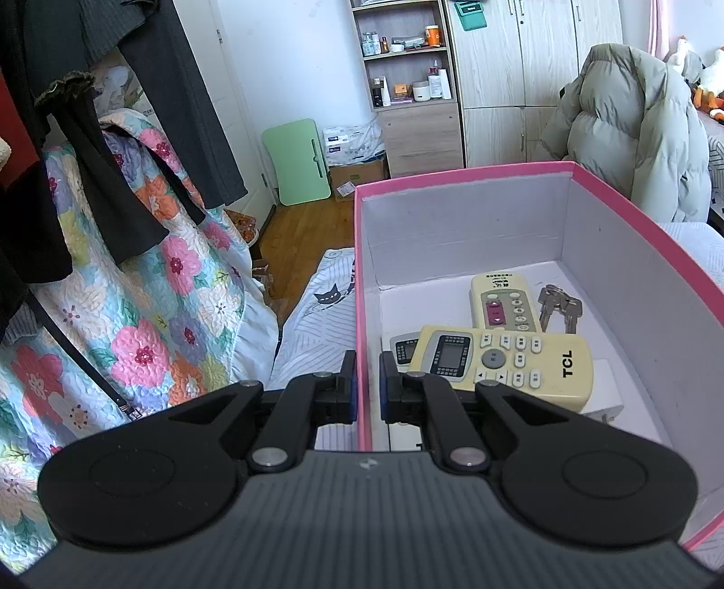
Locate a cream remote with one point.
(502, 303)
Find the large yellow remote and give the pixel.
(507, 362)
Verify: point (425, 518) has smaller depth from the camera than point (511, 364).
yes
